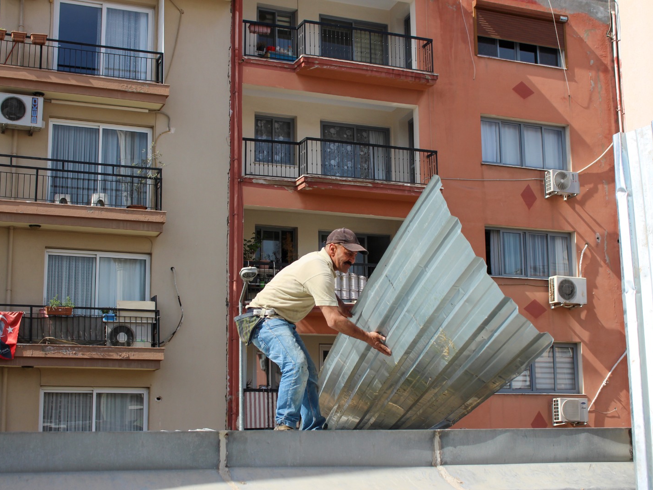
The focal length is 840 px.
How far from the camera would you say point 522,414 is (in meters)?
21.9

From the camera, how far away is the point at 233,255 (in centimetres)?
2072

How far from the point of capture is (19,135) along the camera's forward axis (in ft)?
65.6

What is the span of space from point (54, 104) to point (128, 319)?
5551 millimetres

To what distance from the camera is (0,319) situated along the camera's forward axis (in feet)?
59.9

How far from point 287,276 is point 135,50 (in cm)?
1375

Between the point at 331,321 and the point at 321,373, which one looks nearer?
the point at 331,321

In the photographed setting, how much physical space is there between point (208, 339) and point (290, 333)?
12703mm

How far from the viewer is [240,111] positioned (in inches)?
852

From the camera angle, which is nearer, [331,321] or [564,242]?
[331,321]

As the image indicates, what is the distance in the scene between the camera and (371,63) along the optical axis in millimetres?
23497

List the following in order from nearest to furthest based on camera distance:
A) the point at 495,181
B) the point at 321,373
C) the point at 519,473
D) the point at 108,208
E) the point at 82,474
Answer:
the point at 82,474 → the point at 519,473 → the point at 321,373 → the point at 108,208 → the point at 495,181

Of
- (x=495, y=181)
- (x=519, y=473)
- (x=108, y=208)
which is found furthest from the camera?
(x=495, y=181)

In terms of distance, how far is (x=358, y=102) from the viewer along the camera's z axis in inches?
929

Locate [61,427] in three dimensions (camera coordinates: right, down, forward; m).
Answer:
(-5.83, 4.01, 18.61)

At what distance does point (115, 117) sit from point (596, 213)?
1367 cm

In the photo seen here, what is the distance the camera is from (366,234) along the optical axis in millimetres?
24171

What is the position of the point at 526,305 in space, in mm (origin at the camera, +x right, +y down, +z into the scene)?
(5452, 1648, 22860)

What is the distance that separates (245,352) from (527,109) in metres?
13.2

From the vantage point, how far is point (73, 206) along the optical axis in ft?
63.1

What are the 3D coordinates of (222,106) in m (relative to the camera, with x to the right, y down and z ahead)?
(-2.66, -3.53, 21.49)

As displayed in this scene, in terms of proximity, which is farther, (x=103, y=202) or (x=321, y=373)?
(x=103, y=202)

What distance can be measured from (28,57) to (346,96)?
812 cm
